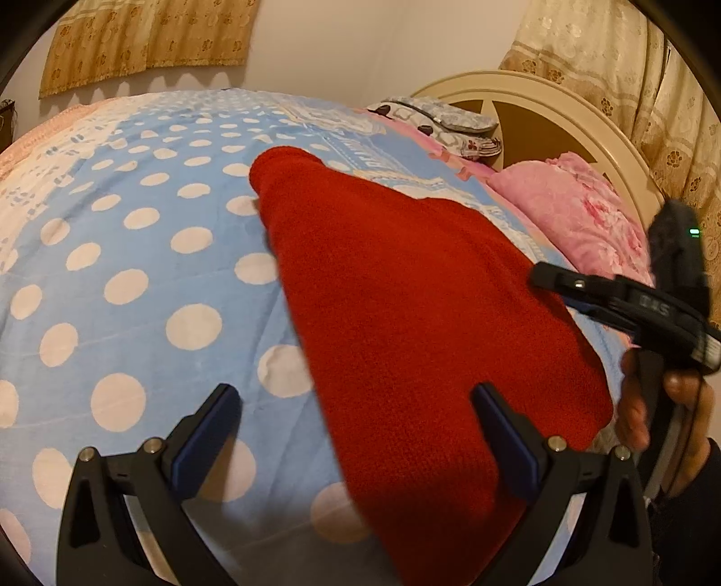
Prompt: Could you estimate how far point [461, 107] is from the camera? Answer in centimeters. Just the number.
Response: 102

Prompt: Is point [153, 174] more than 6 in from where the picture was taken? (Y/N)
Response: Y

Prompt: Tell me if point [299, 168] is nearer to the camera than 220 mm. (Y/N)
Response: Y

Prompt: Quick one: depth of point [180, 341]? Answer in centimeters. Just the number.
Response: 12

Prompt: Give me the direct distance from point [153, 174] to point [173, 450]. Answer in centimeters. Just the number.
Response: 26

